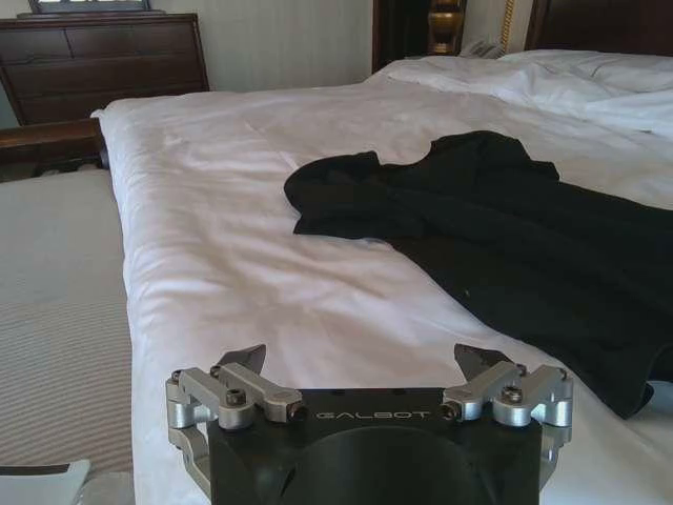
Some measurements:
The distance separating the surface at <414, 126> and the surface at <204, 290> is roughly 75.1cm.
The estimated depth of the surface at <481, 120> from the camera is 107.0cm.
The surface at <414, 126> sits 102.7cm from the camera.
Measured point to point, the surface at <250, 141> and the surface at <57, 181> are 74.9cm apart.
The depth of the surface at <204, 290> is 46.7cm.
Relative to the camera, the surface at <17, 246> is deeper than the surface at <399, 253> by 40.8cm.
